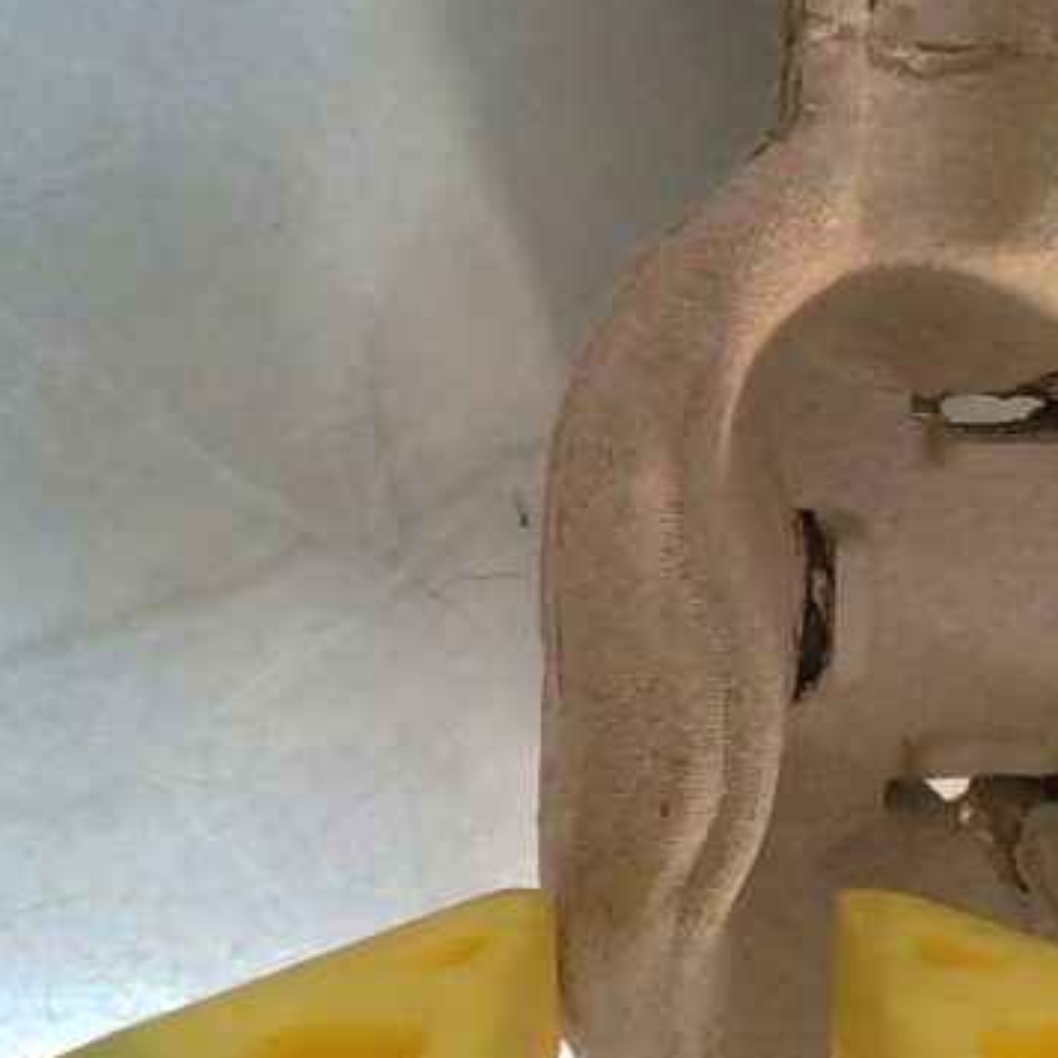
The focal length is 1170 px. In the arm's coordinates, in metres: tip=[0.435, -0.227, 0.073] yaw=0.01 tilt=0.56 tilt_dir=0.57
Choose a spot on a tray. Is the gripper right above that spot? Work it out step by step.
Tray: at (1035, 542)
Where the gripper would land: (700, 953)
Error right in the image: about 0.062 m
Error up in the image: about 0.022 m
Image right, in the arm's axes = (cos(yaw), sin(yaw)) = (cos(0.01), sin(0.01)) = (1.000, 0.010)
Image up, in the arm's axes = (-sin(yaw), cos(yaw)) = (-0.010, 1.000)
Move = error right * image right + error up * image up = 0.062 * (1.000, 0.010) + 0.022 * (-0.010, 1.000) = (0.062, 0.023) m
New position = tip + move = (0.435, -0.227) + (0.062, 0.023) = (0.497, -0.204) m
Length of the move = sqrt(0.062^2 + 0.023^2) = 0.066 m
Lined up (within 0.02 m)? 0.066 >= 0.02, so no
